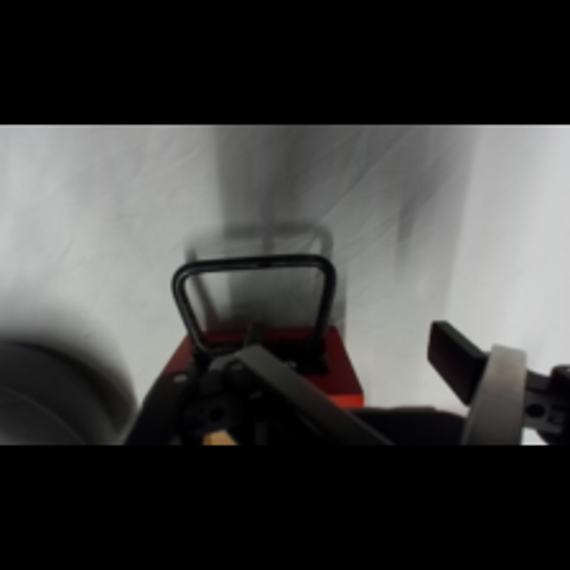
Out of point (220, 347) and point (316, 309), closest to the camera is point (220, 347).
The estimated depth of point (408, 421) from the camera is 8cm.
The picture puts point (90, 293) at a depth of 22cm.
